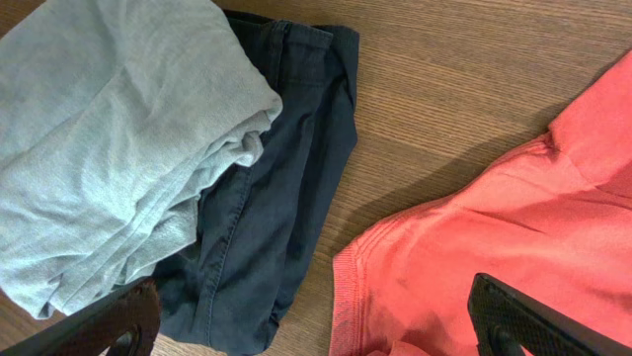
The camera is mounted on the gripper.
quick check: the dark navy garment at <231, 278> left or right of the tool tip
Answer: Left
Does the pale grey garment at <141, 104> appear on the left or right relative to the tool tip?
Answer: Left
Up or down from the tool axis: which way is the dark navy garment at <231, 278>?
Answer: Down
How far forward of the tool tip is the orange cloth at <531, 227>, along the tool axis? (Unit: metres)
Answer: Around 0.105 metres
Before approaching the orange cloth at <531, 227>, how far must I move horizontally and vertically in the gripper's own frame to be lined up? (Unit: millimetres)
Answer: Right: 143 millimetres; down: 50 millimetres
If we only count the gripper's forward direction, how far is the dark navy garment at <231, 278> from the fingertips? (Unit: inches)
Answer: Around 3.4 inches
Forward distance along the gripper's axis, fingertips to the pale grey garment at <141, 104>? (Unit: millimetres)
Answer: Around 109 millimetres
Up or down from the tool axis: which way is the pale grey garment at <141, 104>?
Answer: Up
